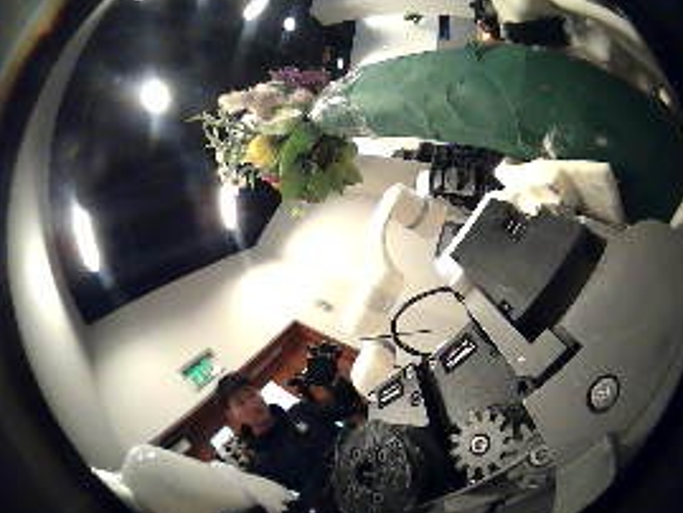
Nearer to camera: the spot at (204, 369), or the spot at (300, 321)?
[1] the spot at (204, 369) [2] the spot at (300, 321)
[1] the spot at (204, 369)
Where along the depth axis is the spot at (427, 257), counting from the camera?
[1] 2.3 m [2] 1.0 m [3] 1.5 m
[1] 2.3 m
Is the spot at (275, 234) less than 2 m away from where the picture was taken?
[1] Yes [2] No
[2] No
The spot at (288, 326) and the spot at (252, 275): which of them is farther from the lens?
[1] the spot at (288, 326) [2] the spot at (252, 275)
[2] the spot at (252, 275)
How far is the spot at (288, 326) away from the spot at (252, 275)?
[1] 1.8 m [2] 1.1 m
[2] 1.1 m
how far apart the spot at (275, 234) and the spot at (300, 321)
[1] 1.8 m [2] 1.2 m
[1] 1.8 m
How far from the camera would you say the spot at (338, 278) is?
[1] 1.5 m [2] 2.4 m
[2] 2.4 m
